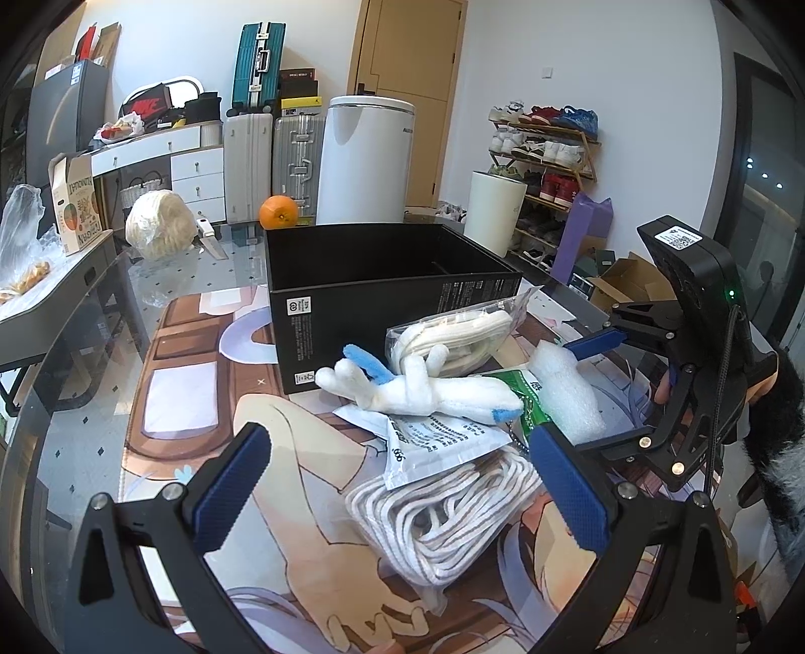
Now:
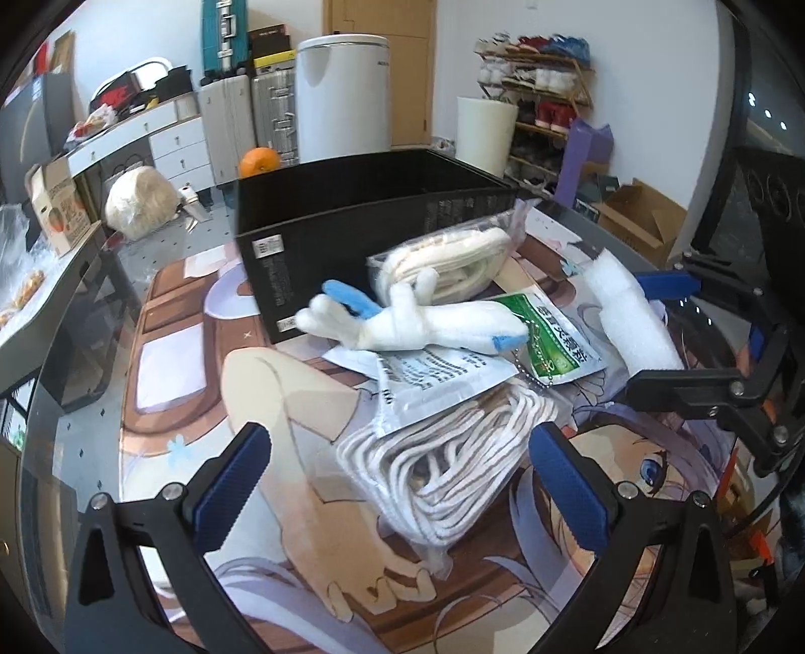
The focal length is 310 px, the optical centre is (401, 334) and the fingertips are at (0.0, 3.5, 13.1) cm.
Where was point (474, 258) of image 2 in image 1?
[479, 337]
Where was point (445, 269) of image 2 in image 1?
[454, 345]
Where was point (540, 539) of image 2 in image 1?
[524, 585]
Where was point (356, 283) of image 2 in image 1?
[373, 350]
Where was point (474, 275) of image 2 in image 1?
[477, 352]
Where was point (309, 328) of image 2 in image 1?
[327, 386]
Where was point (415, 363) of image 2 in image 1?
[420, 427]
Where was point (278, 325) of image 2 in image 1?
[296, 378]
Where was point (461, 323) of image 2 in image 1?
[466, 396]
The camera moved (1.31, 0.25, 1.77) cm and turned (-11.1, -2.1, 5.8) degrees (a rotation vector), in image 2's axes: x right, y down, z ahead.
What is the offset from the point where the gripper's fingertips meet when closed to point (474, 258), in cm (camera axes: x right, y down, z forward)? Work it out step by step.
Match in image 1: (479, 337)
Lens distortion: small
With the camera's turn undone = (479, 337) rotated by (11.1, 2.1, -5.8) degrees = (490, 267)
Parallax in x = 490 − 474 = 16 px
Pixels from centre = 490 − 401 = 89 px
Depth = (focal length × move right − pixels from centre × move ahead) ÷ parallax = (310 × 1.31 − 89 × 1.77) ÷ 16 = (406.1 − 157.53) ÷ 16 = 248.57 ÷ 16 = 15.5 cm
Right of the camera ≈ 3.8 cm
Down from the camera ≈ -4.0 cm
Offset = (right, down, depth) − fingertips = (3.8, -4.0, 15.5) − (0.0, 3.5, 13.1) = (3.8, -7.5, 2.4) cm
Would closing now pinch that exact spot? no
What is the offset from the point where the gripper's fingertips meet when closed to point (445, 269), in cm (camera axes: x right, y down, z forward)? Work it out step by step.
Match in image 1: (454, 345)
Lens distortion: small
With the camera's turn undone = (454, 345) rotated by (11.1, 2.1, -5.8) degrees = (464, 278)
Parallax in x = 464 − 445 = 19 px
Pixels from centre = 464 − 401 = 63 px
Depth = (focal length × move right − pixels from centre × move ahead) ÷ parallax = (310 × 1.31 − 63 × 1.77) ÷ 19 = (406.1 − 111.51) ÷ 19 = 294.59 ÷ 19 = 15.5 cm
Right of the camera = (x − centre x) × depth ÷ focal length = (445 − 401) × 15.5 ÷ 310 = 2.2 cm
Down from the camera = (y − centre y) × depth ÷ focal length = (269 − 334) × 15.5 ÷ 310 = -3.2 cm
Offset = (right, down, depth) − fingertips = (2.2, -3.2, 15.5) − (0.0, 3.5, 13.1) = (2.2, -6.7, 2.4) cm
Would closing now pinch that exact spot? no
